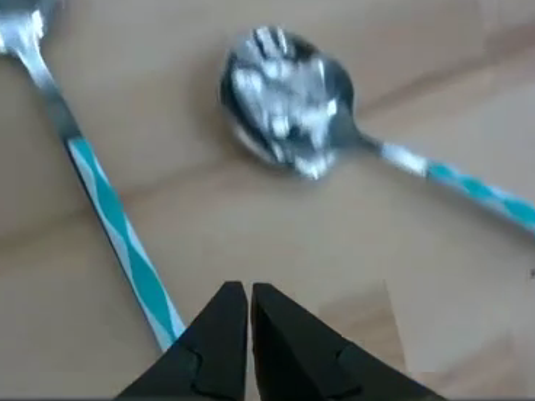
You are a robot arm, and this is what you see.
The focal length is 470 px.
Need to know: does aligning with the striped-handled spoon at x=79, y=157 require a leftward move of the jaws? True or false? True.
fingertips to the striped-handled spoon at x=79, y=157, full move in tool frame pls Left by 43 mm; up by 29 mm; forward by 22 mm.
